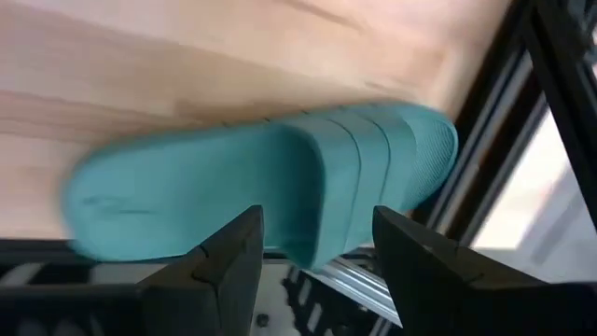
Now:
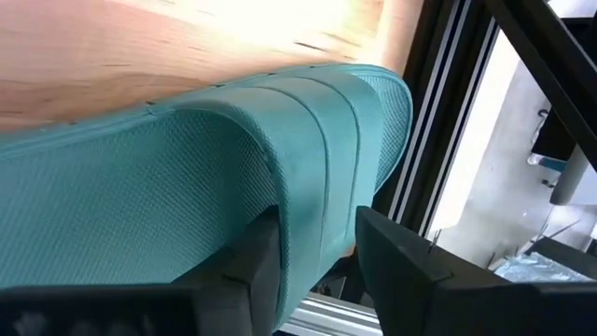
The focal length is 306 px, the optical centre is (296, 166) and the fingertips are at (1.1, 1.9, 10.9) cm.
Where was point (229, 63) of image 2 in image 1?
[320, 95]
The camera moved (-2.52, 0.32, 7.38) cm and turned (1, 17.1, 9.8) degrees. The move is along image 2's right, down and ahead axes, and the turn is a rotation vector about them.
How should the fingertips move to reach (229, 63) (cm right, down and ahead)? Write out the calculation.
In image 1: (320, 95)
Lens distortion: small
Without the rotation = (320, 95) rotated by (-1, -17.1, -9.8) degrees = (216, 104)
Disparity in y = 104 − 63 = 41 px
Pixels from centre = 104 − 166 = -62 px
Depth = (focal length × move down − pixels from centre × move ahead) / disparity = (306 × 0.32 − (-62) × 7.38) / 41 = (97.92 − (-457.56)) / 41 = 555.48 / 41 = 13.5 cm
Right of the camera = (x − centre x) × depth / focal length = (229 − 296) × 13.5 / 306 = -3.0 cm
Down from the camera = (y − centre y) × depth / focal length = (63 − 166) × 13.5 / 306 = -4.5 cm
From the fingertips = (right, down, depth) − fingertips = (-3.0, -4.5, 13.5) − (1.1, 1.9, 10.9) = (-4.1, -6.4, 2.6) cm
Between the fingers? no
